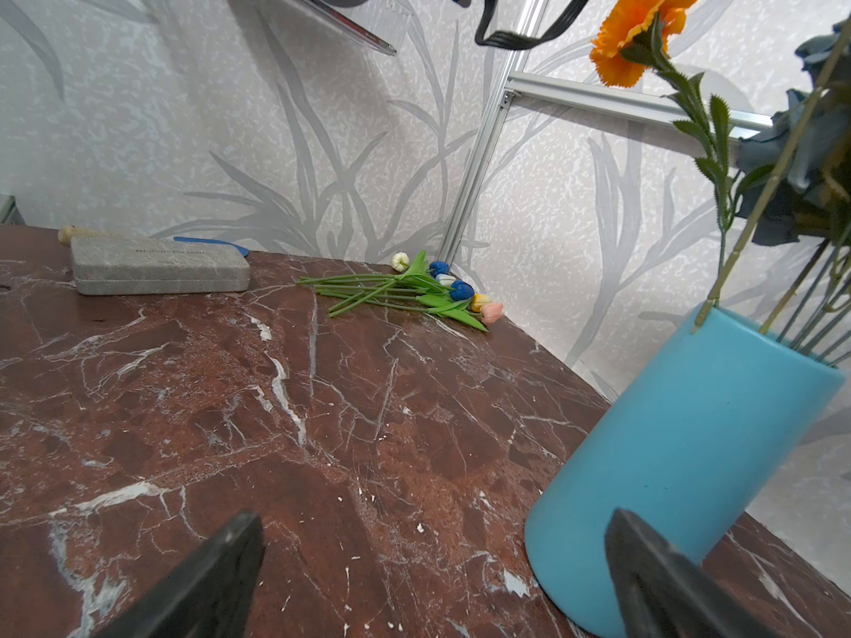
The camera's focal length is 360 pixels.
Prompt: Measuring the orange marigold's sideways offset from the gripper along the camera's left-to-right axis, is it negative or positive?
Response: positive

Prompt: If the tall blue vase switched sides relative to the gripper, would it end up on the camera's right?
Response: no

